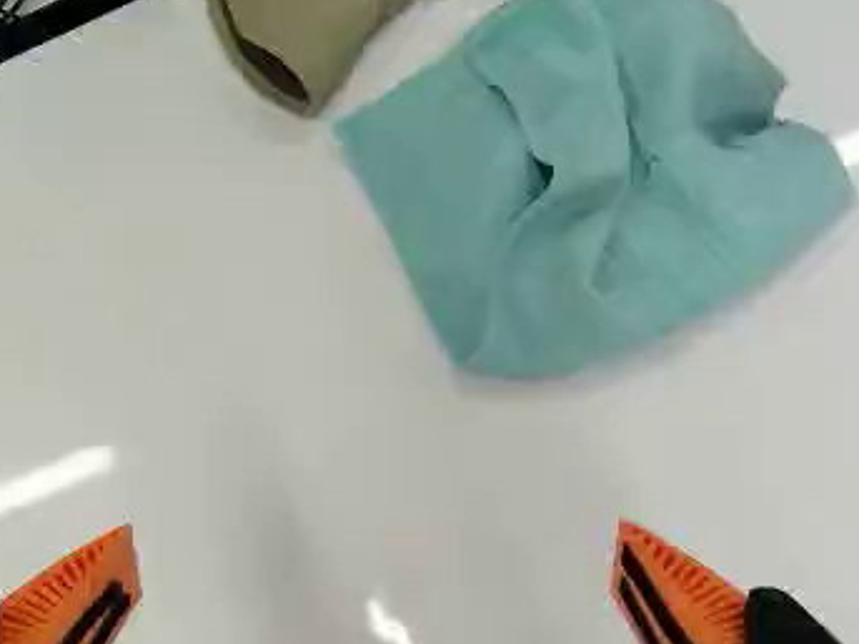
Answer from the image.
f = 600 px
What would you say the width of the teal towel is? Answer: About 0.21 meters
